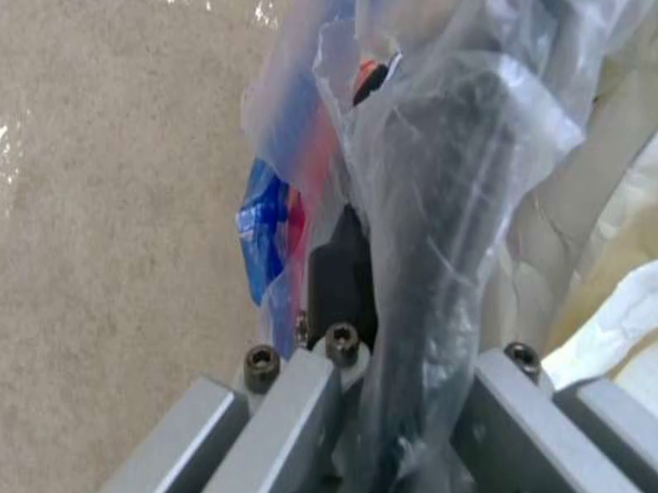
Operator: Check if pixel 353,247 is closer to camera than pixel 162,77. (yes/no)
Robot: yes
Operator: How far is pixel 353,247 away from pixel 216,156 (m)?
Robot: 0.340 metres
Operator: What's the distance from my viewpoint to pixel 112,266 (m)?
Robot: 0.397 metres
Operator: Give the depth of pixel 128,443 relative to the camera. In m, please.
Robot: 0.387 metres
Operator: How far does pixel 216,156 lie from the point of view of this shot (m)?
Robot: 0.427 metres
